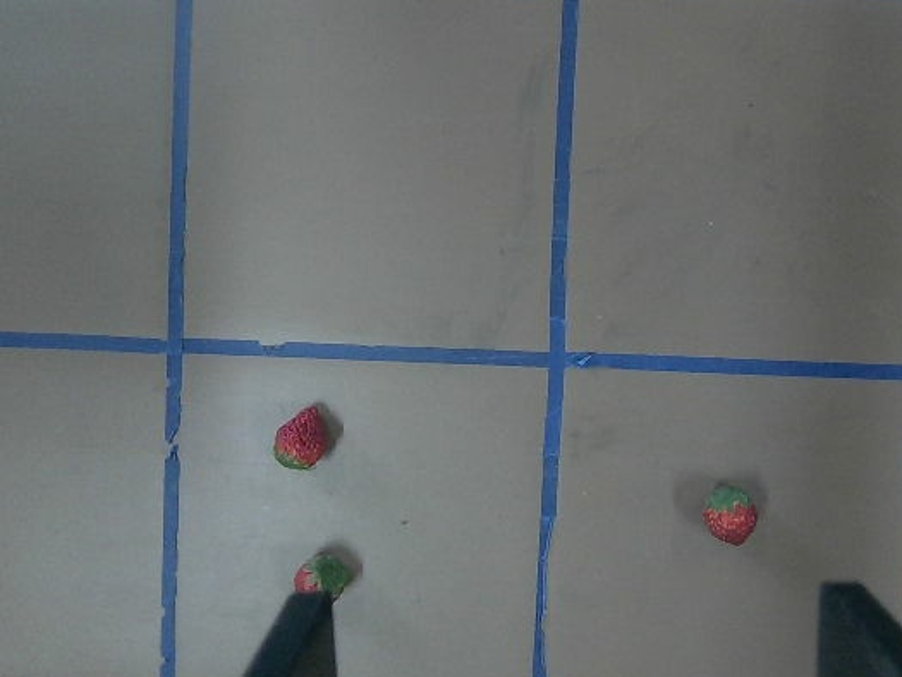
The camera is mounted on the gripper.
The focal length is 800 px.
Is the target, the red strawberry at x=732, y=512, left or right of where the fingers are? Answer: right
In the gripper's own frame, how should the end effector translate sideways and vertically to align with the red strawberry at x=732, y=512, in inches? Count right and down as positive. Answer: [4.6, 3.6]
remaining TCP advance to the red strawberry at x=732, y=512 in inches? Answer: 12.3
